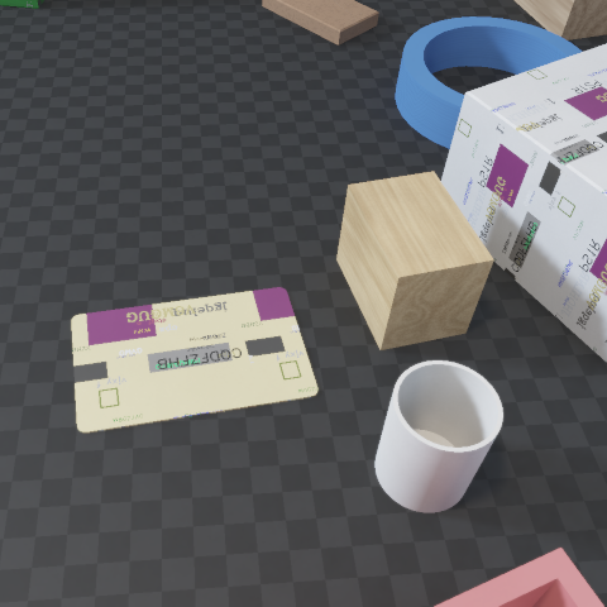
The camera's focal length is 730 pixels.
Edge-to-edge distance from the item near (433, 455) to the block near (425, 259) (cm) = 3.5
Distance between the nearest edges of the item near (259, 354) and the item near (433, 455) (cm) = 2.9
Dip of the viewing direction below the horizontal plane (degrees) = 48
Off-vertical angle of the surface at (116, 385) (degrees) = 90
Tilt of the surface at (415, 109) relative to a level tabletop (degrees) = 90
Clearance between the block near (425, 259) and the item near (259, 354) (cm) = 2.6
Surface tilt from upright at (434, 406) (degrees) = 1
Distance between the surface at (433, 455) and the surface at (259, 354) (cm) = 8.5
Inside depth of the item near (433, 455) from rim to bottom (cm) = 3.7
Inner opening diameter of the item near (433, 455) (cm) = 2.9
